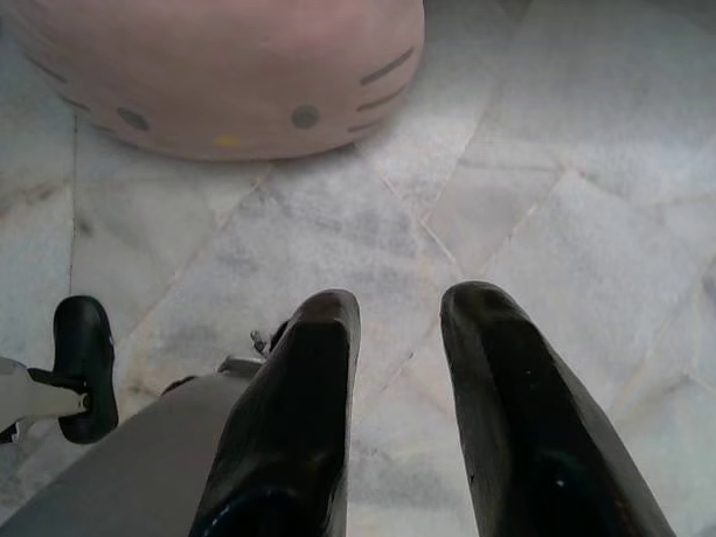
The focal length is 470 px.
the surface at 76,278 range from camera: 0.645 meters.
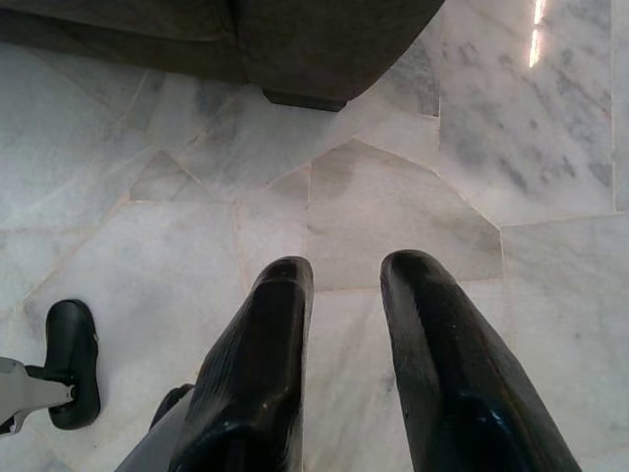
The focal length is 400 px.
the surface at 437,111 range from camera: 0.710 meters.
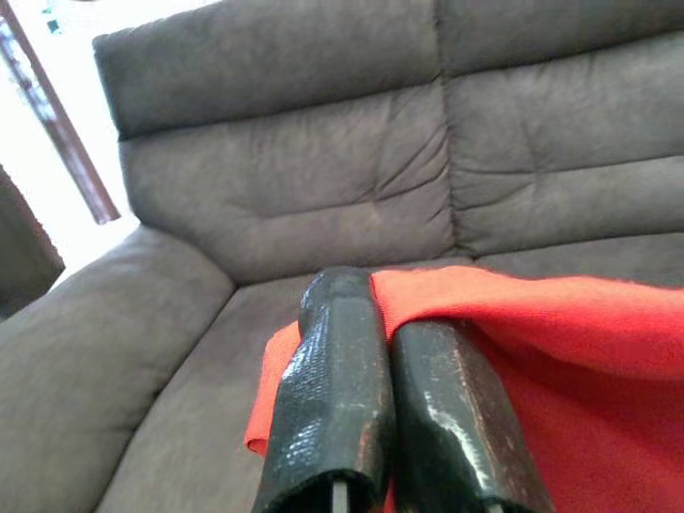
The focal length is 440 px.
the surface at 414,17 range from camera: 0.728 meters.
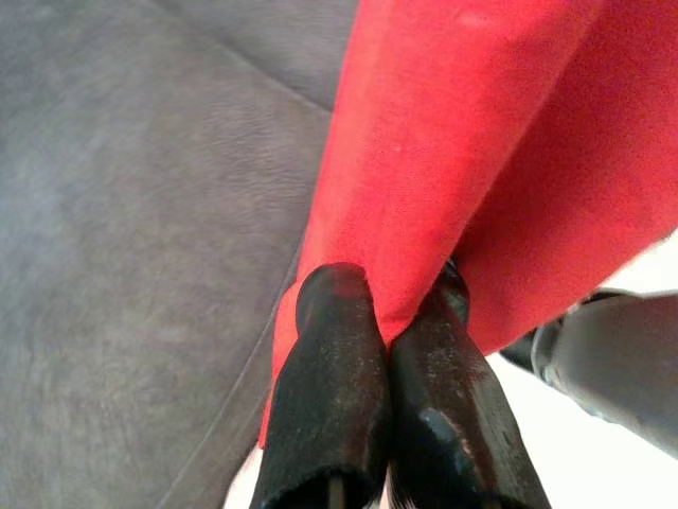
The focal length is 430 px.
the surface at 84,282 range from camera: 0.285 meters.
